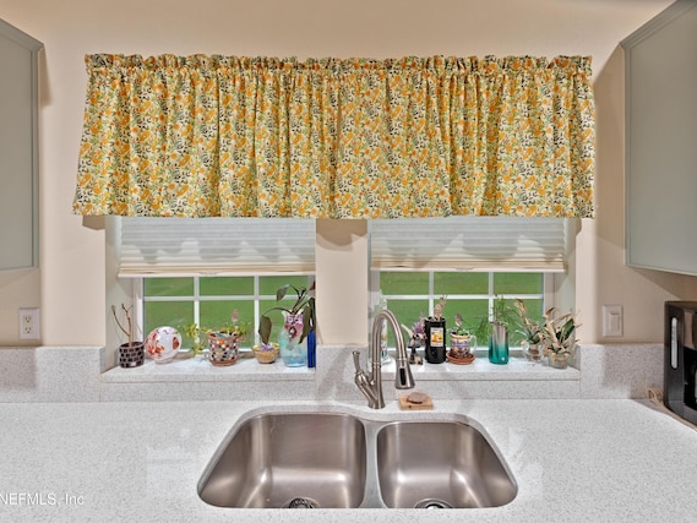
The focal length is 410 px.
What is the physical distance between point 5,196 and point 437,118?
1551mm

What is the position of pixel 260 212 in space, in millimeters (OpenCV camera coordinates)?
(-327, -181, 1516)

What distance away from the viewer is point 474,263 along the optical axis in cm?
169

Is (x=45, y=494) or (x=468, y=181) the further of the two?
(x=468, y=181)

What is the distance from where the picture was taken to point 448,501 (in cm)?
136

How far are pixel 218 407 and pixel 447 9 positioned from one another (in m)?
1.72

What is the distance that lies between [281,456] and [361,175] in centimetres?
105

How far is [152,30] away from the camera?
1.55 m

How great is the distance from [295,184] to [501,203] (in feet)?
2.49

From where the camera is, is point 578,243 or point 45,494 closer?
point 45,494

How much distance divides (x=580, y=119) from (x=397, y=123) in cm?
67

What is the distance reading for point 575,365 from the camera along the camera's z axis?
1.64m

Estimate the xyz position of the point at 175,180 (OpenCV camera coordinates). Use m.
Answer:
(-0.64, -0.30, 1.51)

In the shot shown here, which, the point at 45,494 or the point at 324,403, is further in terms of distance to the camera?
the point at 324,403

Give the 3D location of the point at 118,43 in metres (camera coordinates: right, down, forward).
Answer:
(-0.87, -0.83, 1.55)

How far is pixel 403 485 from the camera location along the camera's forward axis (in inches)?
55.0

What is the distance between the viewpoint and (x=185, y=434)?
1.30 m

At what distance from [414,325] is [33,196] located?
5.12 ft

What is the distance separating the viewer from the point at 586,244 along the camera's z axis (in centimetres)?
162

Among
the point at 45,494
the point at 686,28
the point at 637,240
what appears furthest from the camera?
the point at 637,240

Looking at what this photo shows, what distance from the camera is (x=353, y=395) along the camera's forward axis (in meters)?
1.56

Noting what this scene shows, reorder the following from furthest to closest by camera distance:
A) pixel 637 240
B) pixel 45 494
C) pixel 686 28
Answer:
pixel 637 240 > pixel 686 28 > pixel 45 494

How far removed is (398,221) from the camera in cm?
168
